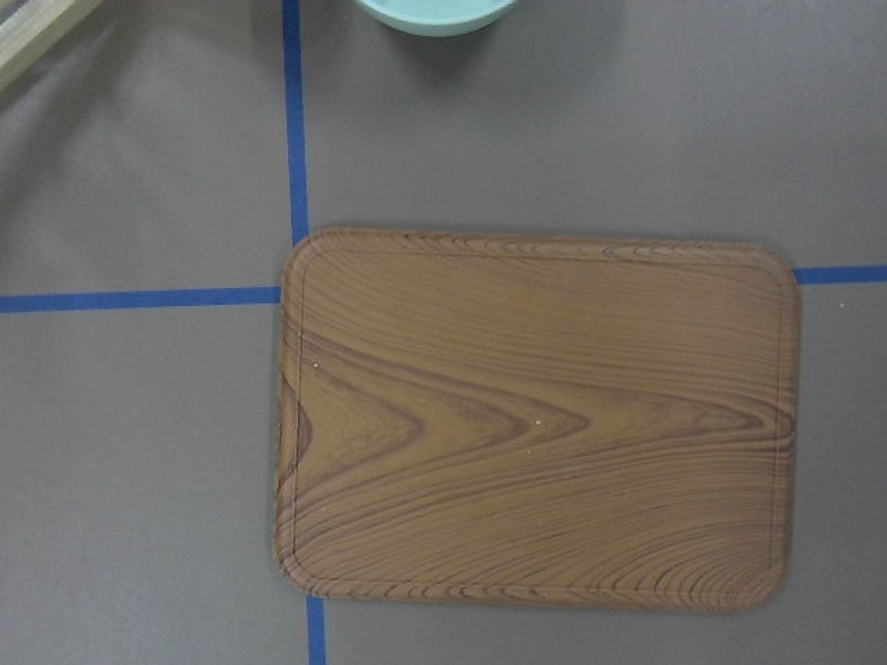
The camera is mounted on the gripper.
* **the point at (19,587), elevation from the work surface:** 0.000 meters
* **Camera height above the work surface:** 0.385 meters
